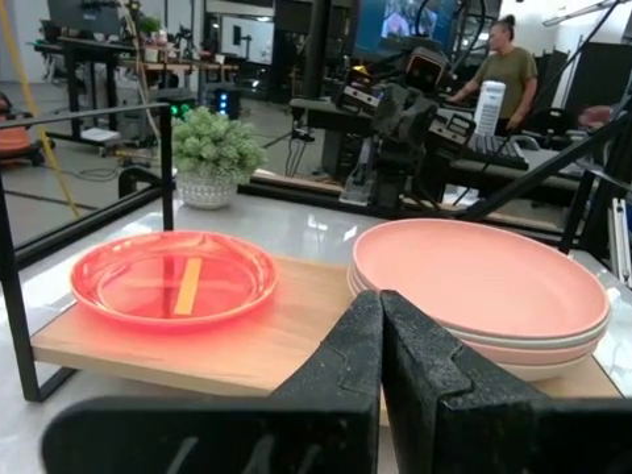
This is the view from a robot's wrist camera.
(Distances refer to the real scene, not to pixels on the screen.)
Question: So how far is point (225, 204) from point (231, 324)?
Answer: 38.9 centimeters.

Question: So how far is point (587, 79) from point (103, 49)?
Answer: 367.7 centimeters.

Question: So how far is point (46, 58) from point (28, 404)?
Answer: 476.1 centimeters.

Question: Which is closest to the camera between point (46, 58) and point (231, 324)?
Answer: Point (231, 324).

Question: point (419, 365) further from lens than point (28, 404)
Reply YES or NO.
Answer: NO.

Question: How do point (225, 204) and point (103, 49) compare, which is closer to the camera?
Answer: Point (225, 204).

Question: What's the distance to point (587, 79) from the camera position?
Answer: 253.7 centimeters.

